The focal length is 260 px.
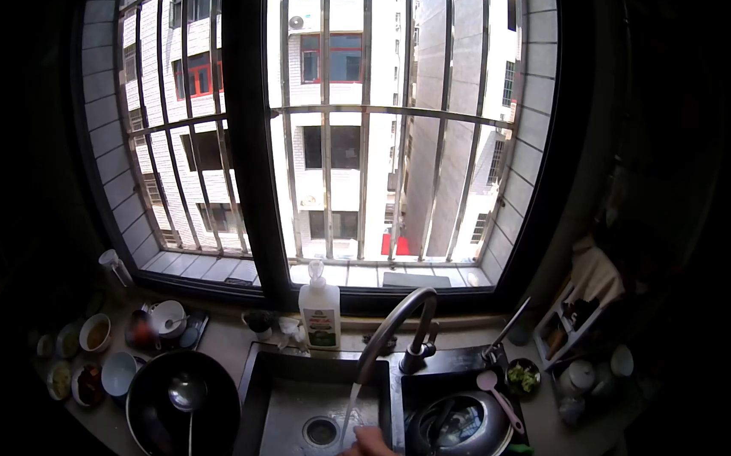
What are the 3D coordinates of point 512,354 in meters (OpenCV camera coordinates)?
(0.441, 0.375, 0.627)

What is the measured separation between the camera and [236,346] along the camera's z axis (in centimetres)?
61.4

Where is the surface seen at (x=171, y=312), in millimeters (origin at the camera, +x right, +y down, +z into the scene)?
(-594, 269, 621)

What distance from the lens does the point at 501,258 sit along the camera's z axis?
2.660 ft

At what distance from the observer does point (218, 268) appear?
858 millimetres

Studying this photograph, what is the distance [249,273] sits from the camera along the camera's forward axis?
845mm

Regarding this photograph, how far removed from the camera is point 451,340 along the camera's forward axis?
70.0 centimetres

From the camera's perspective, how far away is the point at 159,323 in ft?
1.946

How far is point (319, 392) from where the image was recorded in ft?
2.195

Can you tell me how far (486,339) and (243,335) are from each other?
0.712 meters

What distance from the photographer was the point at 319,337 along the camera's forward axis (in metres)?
0.614

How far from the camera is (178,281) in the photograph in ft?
2.367

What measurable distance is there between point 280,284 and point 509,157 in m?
0.766

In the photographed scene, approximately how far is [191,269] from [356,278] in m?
0.635

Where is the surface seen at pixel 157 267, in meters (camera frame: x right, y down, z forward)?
(-0.819, 0.161, 0.793)
